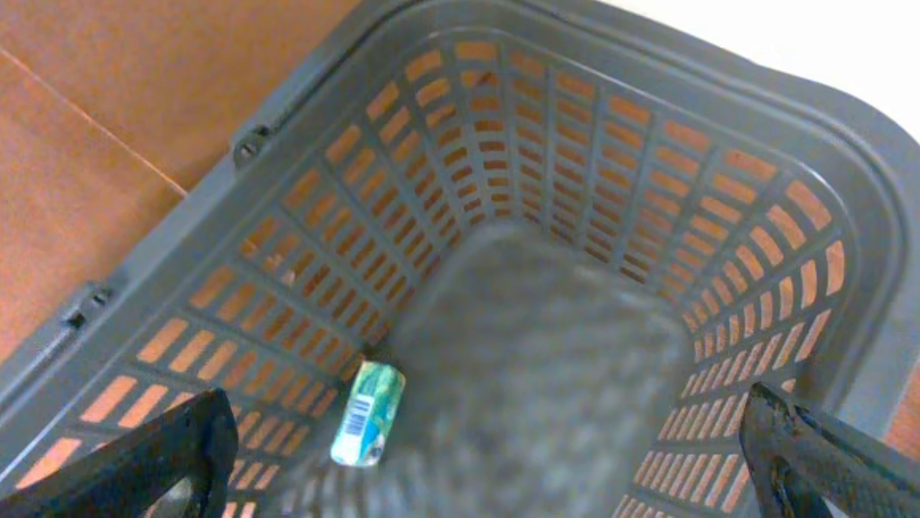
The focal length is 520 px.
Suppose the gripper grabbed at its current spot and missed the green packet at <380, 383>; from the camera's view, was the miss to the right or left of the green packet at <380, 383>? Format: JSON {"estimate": "right"}
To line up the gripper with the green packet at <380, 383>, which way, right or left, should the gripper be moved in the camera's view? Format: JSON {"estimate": "left"}
